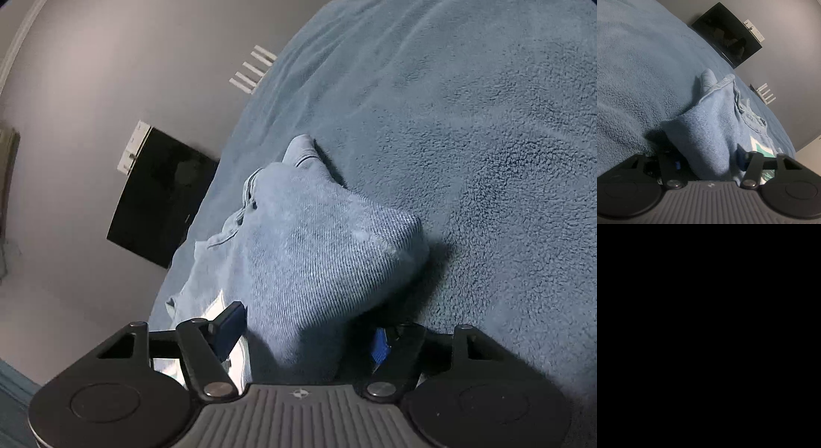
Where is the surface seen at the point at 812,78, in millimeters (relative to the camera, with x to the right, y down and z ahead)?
(1787, -596, 1683)

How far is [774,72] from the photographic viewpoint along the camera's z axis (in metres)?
1.734

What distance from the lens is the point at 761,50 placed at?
163.6 centimetres

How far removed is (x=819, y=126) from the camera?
6.876 ft

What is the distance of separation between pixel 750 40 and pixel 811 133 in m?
2.313

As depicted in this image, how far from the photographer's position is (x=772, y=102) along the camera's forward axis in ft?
6.314

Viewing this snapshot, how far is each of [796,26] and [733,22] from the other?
3.525 feet

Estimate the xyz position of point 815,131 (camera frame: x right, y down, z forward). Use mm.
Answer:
(2380, 400, 2151)

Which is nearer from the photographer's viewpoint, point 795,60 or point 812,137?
point 795,60

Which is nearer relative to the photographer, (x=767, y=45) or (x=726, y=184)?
(x=726, y=184)

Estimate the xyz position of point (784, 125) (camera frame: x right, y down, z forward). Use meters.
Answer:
(1.390, 0.245, 2.096)

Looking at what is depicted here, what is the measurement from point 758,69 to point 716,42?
2.327ft

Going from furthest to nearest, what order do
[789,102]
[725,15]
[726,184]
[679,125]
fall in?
[789,102], [725,15], [679,125], [726,184]

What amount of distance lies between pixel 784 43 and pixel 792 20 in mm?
455

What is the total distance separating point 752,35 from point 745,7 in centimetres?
54.2

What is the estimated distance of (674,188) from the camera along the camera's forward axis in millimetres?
58

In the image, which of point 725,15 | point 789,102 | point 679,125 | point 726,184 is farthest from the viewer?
point 789,102

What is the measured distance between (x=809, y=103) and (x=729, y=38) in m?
1.818

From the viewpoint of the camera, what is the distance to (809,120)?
6.667 feet

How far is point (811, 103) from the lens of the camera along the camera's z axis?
1.879m

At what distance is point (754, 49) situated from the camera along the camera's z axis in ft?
4.952

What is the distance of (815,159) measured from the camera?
1931 mm
